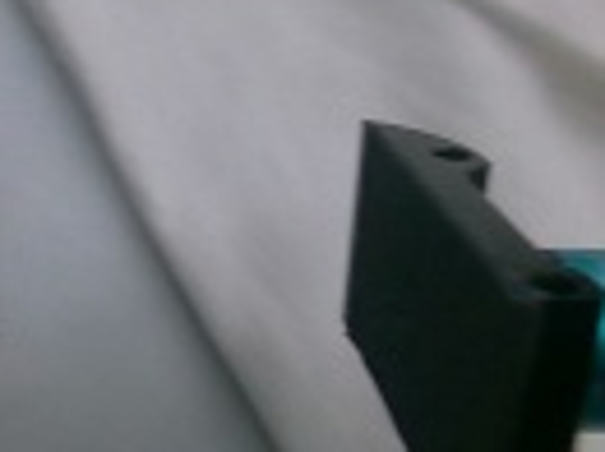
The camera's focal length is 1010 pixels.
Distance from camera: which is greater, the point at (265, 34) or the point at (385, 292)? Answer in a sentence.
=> The more distant is the point at (265, 34).
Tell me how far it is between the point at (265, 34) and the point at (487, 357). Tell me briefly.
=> 3.2 inches or so.
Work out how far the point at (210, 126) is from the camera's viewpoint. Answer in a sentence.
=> I'd estimate 5.5 inches.
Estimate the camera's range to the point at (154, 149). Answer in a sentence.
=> I'd estimate 5.2 inches.
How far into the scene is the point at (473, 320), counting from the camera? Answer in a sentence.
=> The camera is 3.3 inches from the point at (473, 320).
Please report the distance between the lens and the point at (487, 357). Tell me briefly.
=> Somewhere near 3.2 inches.
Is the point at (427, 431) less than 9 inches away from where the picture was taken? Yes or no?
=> yes
